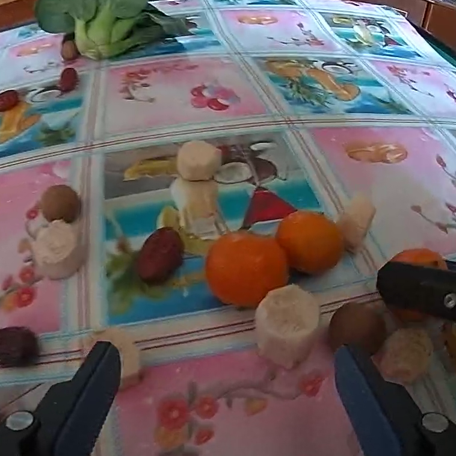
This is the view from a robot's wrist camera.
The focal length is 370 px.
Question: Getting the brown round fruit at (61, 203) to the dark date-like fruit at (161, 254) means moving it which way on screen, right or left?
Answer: right

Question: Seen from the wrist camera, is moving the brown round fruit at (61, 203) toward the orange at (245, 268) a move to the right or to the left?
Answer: right

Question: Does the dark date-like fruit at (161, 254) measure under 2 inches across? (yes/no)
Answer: yes

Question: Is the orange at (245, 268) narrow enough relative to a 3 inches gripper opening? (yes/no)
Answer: yes

